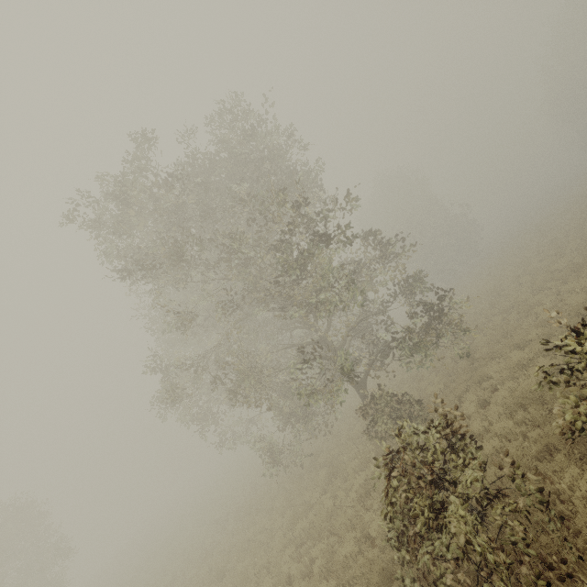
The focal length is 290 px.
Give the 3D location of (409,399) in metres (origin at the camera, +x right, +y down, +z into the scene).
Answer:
(4.51, 4.11, 11.40)

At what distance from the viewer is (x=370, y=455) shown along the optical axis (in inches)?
484

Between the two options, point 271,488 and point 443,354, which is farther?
point 271,488

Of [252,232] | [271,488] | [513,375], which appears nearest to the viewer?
[513,375]

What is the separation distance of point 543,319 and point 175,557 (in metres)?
27.2

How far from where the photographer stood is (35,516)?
76.8 feet

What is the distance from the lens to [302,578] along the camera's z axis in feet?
30.5

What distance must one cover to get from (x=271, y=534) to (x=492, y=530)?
34.6 ft

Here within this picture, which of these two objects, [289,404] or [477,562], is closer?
[477,562]

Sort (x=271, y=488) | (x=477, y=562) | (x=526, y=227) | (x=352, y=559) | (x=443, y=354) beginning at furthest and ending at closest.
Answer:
(x=526, y=227) > (x=271, y=488) > (x=443, y=354) > (x=352, y=559) > (x=477, y=562)

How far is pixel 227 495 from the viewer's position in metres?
25.6

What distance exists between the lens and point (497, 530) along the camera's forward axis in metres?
5.71

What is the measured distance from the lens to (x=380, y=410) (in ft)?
37.9

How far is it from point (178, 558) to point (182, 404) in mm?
9758

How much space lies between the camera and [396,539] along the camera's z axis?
5652 millimetres

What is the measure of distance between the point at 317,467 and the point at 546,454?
1186cm

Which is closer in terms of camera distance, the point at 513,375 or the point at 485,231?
the point at 513,375

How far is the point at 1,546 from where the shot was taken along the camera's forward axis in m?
22.3
